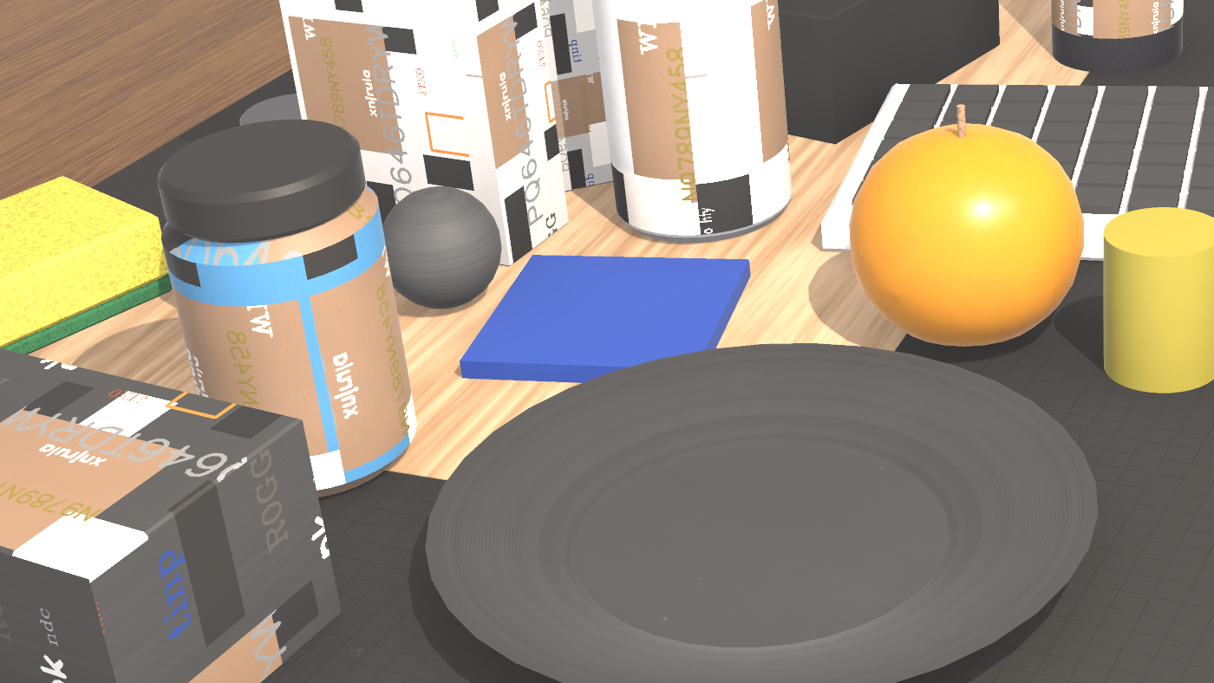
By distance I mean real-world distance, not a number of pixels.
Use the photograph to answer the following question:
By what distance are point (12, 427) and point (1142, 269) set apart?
1.067 feet

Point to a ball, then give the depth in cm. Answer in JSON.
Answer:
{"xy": [441, 247], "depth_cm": 72.0}

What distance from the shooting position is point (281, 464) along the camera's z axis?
0.551m

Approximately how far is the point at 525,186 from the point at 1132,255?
0.237m

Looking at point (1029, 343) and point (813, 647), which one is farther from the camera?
point (1029, 343)

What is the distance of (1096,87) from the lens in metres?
0.817

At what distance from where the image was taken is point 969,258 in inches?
25.17

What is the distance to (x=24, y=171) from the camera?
287.0 cm

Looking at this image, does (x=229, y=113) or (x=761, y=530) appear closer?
(x=761, y=530)

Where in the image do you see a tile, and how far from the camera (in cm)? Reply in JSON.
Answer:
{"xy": [603, 315], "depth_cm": 71.3}

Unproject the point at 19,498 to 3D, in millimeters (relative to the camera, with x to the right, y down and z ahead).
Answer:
(-148, 40, 534)

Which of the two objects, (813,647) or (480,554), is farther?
(480,554)

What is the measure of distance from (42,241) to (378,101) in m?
0.130

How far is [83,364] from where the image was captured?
29.10 inches

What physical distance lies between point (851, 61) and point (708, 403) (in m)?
0.238

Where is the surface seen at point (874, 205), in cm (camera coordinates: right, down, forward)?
(8.3, -4.2, 65.7)

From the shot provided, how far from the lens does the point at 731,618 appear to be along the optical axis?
555 mm

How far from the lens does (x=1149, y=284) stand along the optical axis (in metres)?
0.626

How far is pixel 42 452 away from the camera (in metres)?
0.554
